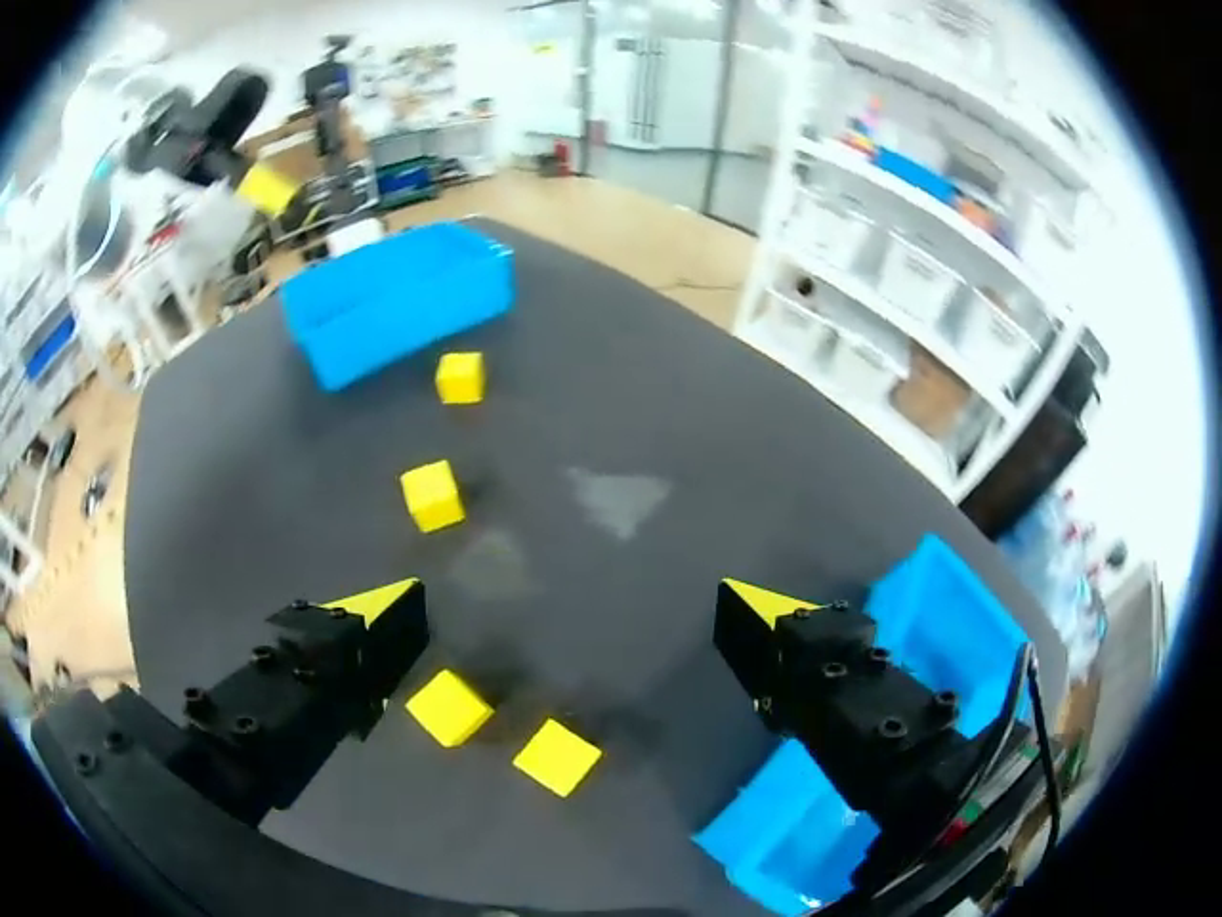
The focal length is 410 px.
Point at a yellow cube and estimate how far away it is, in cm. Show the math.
Location: (457, 377)
Edge pixels: (461, 352), (461, 404)
Size in the image = 404 − 352 = 52 px
True size ≈ 4.3 cm
Distance = focal length × true size / size in the image = 410 × 4.3 / 52 = 33.9 cm
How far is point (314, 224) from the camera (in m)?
2.246
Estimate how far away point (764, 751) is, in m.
0.165
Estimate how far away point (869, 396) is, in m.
1.196
